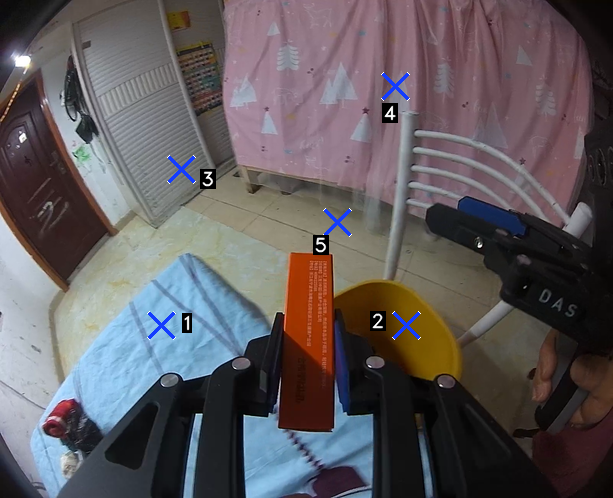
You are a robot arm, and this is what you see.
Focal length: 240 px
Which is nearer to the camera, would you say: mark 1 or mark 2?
mark 1
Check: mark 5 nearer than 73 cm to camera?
no
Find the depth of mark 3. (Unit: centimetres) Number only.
167.6
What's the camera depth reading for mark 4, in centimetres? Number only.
76.3
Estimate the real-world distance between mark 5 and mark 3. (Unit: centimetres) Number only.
138.5
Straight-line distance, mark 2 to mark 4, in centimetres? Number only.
98.1
